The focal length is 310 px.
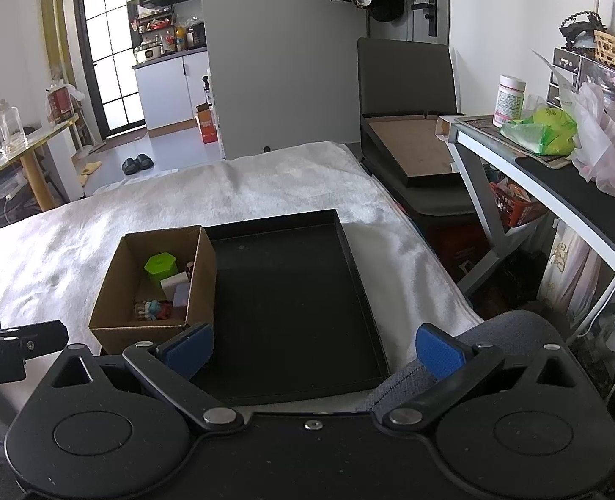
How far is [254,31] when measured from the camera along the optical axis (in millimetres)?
1248

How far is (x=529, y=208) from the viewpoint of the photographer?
50.7 centimetres

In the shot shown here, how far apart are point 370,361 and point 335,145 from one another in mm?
628

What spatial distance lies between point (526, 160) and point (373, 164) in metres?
0.53

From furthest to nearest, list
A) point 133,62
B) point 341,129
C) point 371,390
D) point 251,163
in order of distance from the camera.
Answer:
point 133,62, point 341,129, point 251,163, point 371,390

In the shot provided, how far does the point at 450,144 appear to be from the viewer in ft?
1.42

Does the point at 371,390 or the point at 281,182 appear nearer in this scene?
the point at 371,390

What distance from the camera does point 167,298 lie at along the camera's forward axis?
1.386ft

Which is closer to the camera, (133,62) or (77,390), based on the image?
(77,390)

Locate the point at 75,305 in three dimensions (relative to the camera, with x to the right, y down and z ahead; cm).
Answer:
(-41.0, 9.7, 43.6)

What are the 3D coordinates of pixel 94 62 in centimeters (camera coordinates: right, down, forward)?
(-201.0, -174.6, 203.7)

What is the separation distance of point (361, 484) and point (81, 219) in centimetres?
89.1

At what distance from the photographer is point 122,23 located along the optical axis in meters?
1.91

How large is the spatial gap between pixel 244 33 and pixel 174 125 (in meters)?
1.37

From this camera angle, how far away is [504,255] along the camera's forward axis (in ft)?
2.15

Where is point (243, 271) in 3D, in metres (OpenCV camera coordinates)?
(-0.100, 0.033, 0.489)

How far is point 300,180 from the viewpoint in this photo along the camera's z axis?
70.5 centimetres

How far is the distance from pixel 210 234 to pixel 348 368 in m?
0.33

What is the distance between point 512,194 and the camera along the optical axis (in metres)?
0.52

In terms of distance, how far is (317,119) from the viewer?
1.62m

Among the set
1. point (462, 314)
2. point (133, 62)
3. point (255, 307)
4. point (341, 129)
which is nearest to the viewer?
point (462, 314)

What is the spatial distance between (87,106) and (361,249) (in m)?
3.08

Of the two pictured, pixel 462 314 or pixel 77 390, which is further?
pixel 462 314
